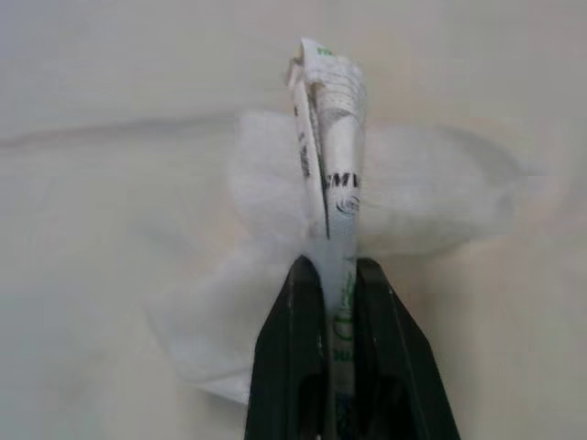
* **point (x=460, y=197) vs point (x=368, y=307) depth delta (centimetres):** 3.4
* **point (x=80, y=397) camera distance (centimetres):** 12.2
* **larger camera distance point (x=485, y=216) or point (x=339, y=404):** point (x=485, y=216)
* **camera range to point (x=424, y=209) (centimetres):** 10.6
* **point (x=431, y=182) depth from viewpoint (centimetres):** 11.0
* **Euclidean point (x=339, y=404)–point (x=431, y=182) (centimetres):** 6.7
